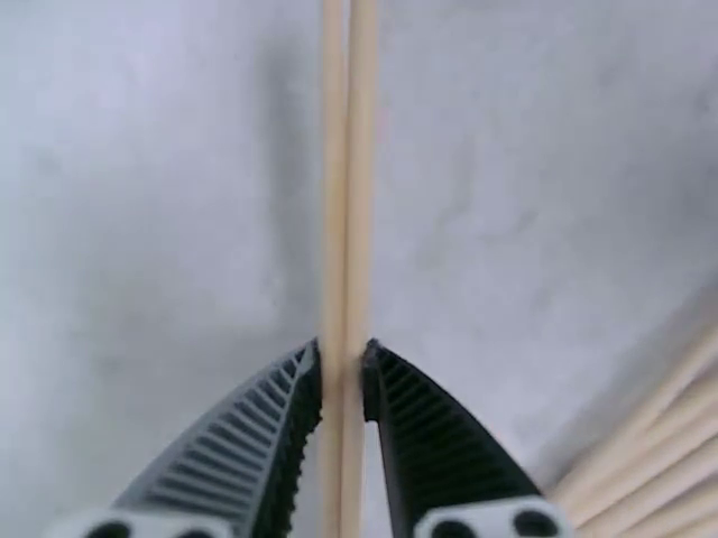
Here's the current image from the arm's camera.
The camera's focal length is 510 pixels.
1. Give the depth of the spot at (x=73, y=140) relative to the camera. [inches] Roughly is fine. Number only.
6
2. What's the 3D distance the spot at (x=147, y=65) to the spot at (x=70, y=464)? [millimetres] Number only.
126
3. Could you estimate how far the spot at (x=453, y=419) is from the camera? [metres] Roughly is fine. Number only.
0.10
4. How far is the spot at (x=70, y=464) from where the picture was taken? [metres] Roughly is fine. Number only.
0.16
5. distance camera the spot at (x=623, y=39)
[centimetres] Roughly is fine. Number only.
12
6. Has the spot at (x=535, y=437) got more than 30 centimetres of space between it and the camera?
No.
